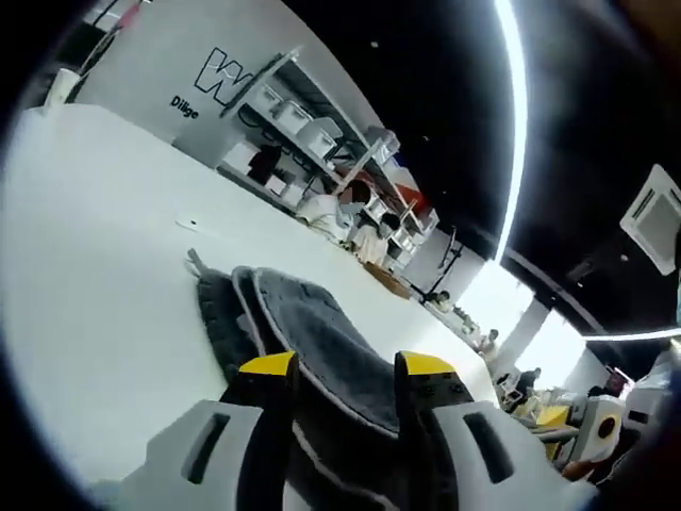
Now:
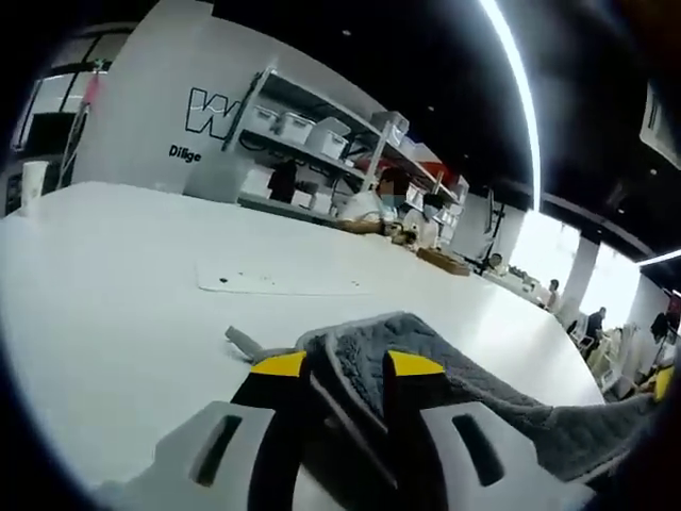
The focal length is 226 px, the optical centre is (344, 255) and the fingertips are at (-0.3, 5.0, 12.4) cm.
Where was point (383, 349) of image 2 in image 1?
[295, 301]
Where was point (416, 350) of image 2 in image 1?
[319, 313]
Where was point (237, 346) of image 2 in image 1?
[193, 264]
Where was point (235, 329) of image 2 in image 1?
[194, 251]
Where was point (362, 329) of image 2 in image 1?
[282, 278]
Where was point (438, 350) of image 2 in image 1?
[338, 321]
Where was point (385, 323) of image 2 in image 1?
[302, 283]
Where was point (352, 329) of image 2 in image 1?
[275, 274]
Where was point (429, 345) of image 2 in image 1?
[332, 315]
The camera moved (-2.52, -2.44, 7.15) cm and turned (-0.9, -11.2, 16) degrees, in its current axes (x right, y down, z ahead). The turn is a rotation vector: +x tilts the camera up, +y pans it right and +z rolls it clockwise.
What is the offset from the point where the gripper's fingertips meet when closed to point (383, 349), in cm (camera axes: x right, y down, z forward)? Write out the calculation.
In image 1: (295, 301)
Lens distortion: too large to triangulate
Depth ~ 16.3 cm
Right of the camera ~ 3.0 cm
Down from the camera ~ 7.3 cm
From the fingertips = (right, down, depth) - fingertips = (3.0, 7.3, 16.3) - (-0.3, 5.0, 12.4) = (3.3, 2.3, 3.9) cm
Is that point where the fingertips would close? no
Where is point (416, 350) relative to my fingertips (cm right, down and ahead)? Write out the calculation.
In image 1: (319, 313)
Lens distortion: too large to triangulate
Depth ~ 17.9 cm
Right of the camera ~ 6.3 cm
Down from the camera ~ 8.3 cm
From the fingertips = (right, down, depth) - fingertips = (6.3, 8.3, 17.9) - (-0.3, 5.0, 12.4) = (6.6, 3.3, 5.5) cm
Is that point where the fingertips would close? no
